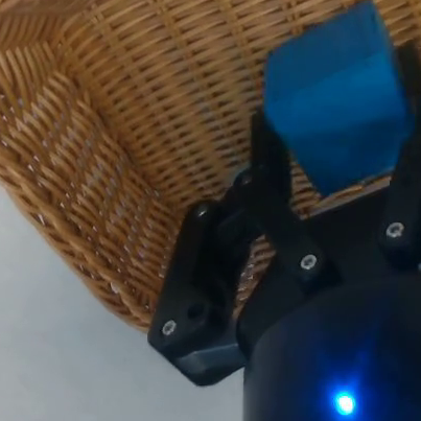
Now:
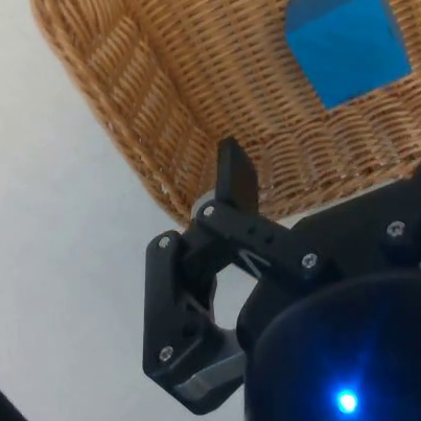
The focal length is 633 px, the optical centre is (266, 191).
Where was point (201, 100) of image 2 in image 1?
[160, 169]
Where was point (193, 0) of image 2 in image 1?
[145, 51]
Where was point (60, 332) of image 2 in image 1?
[5, 416]
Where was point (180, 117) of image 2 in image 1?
[133, 191]
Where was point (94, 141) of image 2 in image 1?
hidden
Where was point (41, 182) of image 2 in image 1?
out of view
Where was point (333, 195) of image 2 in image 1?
hidden
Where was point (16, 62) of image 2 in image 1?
out of view
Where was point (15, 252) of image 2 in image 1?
out of view
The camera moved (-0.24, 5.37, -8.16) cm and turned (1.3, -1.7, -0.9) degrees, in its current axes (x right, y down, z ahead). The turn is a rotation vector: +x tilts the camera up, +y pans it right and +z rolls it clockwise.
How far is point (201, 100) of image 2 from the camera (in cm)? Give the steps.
In image 1: (160, 169)
Lens distortion: small
With the camera's turn undone = (160, 169) rotated by (-1.3, 1.7, 0.9) degrees = (180, 182)
Parallax in y = 182 - 100 = 82 px
Pixels from centre = 182 - 191 = -9 px
Depth = (focal length * move down - pixels from centre * move ahead) / parallax = (633 * 5.37 - (-9) * (-8.16)) / 82 = (3399.21 - 73.44) / 82 = 3325.77 / 82 = 40.6 cm
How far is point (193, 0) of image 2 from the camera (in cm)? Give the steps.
In image 1: (145, 51)
Lens distortion: small
With the camera's turn undone = (145, 51) rotated by (-1.3, 1.7, 0.9) degrees = (167, 65)
Parallax in y = 65 - 0 = 65 px
Pixels from centre = 65 - 191 = -126 px
Depth = (focal length * move down - pixels from centre * move ahead) / parallax = (633 * 5.37 - (-126) * (-8.16)) / 65 = (3399.21 - 1028.16) / 65 = 2371.05 / 65 = 36.5 cm
